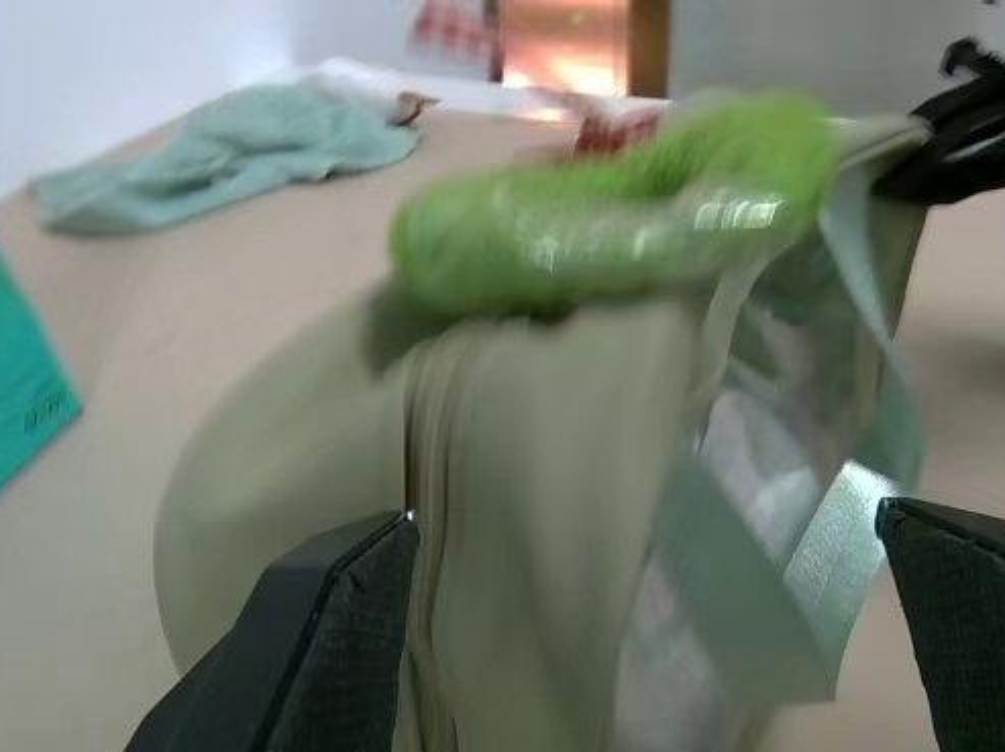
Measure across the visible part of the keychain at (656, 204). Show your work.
Real size ≈ 8.1 cm
Edges: (398, 281), (838, 151)
Size in the image = sqrt((838 - 398)^2 + (281 - 151)^2) = 459 px
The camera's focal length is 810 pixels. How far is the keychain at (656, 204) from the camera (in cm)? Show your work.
Distance = focal length * real size / size in the image = 810 * 8.1 / 459 = 14.3 cm
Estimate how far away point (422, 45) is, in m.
1.043
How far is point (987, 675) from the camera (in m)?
0.078
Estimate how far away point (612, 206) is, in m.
0.129
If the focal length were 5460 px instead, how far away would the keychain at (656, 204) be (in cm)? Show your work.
Distance = focal length * real size / size in the image = 5460 * 8.1 / 459 = 96.4 cm
